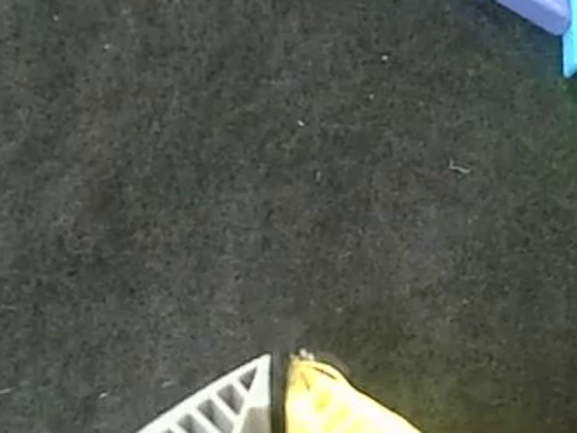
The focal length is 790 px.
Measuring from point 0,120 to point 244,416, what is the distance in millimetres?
79

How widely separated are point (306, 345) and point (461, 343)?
0.090 feet

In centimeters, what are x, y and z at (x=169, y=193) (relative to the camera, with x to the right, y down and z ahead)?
(-2.2, -0.4, 14.7)

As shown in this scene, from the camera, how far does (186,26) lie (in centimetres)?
15.3

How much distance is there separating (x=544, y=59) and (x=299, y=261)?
5.7cm

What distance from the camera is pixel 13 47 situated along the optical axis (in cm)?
15.7

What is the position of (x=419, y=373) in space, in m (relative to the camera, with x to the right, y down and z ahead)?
(0.023, 0.027, 0.137)

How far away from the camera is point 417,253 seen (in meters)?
0.141

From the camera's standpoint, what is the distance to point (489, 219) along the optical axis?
14.0 centimetres

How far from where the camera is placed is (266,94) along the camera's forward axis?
0.148m

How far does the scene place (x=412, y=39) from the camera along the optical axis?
0.147m

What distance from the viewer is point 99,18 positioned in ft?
0.511

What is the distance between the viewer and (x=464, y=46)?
0.145 m

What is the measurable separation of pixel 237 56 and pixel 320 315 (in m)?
0.051

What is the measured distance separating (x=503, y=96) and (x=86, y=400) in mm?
93

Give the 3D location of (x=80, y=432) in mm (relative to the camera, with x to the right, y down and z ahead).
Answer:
(-37, 38, 140)

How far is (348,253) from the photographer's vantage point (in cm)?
14.3

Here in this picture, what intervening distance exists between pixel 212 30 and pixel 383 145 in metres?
0.039
